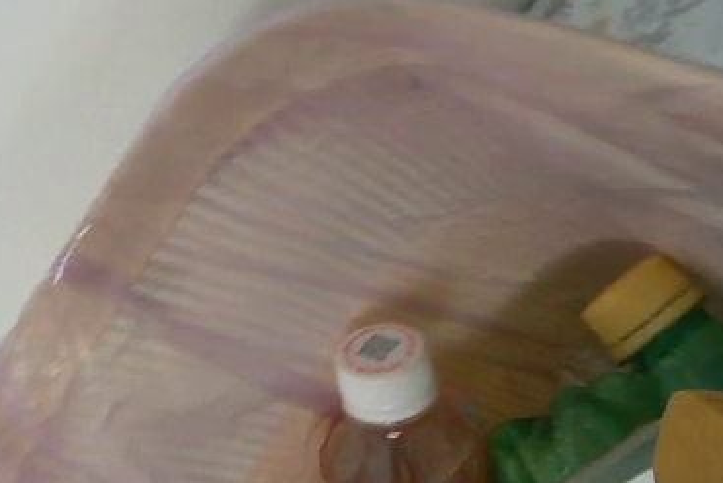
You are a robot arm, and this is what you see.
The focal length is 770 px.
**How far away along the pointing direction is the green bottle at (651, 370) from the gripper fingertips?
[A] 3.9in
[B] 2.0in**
[A] 3.9in

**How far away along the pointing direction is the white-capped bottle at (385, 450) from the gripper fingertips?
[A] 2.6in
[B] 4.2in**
[B] 4.2in

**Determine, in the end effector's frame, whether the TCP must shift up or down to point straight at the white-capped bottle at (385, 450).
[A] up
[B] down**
[B] down

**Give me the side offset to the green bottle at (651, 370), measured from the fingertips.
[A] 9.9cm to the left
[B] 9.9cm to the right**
[B] 9.9cm to the right

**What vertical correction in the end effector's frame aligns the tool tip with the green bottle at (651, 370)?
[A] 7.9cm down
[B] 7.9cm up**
[A] 7.9cm down

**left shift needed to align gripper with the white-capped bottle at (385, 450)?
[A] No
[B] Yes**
[A] No

